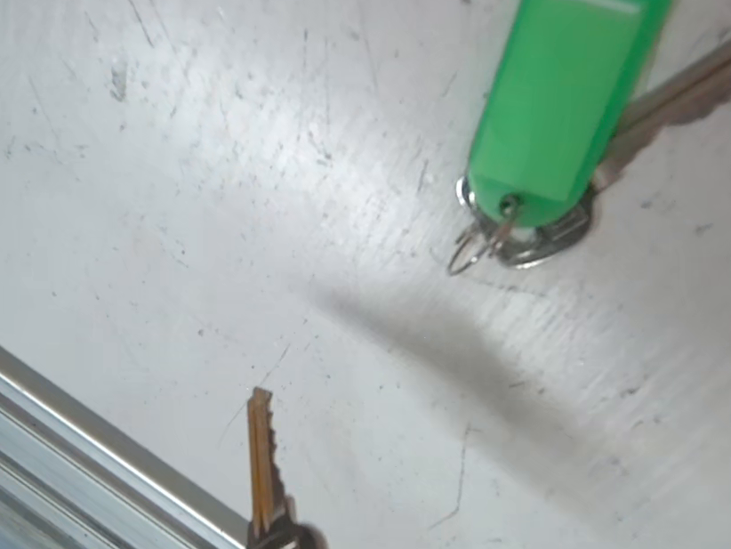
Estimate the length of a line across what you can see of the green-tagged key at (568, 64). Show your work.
Actual size ~ 2.2 cm
Opposite edges: (508, 41), (633, 90)
Size in pixels = sqrt((633 - 508)**2 + (90 - 41)**2) = 134 px
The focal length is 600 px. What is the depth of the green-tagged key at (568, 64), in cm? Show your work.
Distance = focal length * actual size / size in pixels = 600 * 2.2 / 134 = 9.9 cm
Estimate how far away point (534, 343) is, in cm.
13.3
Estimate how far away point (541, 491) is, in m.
0.150
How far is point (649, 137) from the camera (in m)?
0.107
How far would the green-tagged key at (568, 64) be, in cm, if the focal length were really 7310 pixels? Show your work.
Distance = focal length * actual size / size in pixels = 7310 * 2.2 / 134 = 120.0 cm
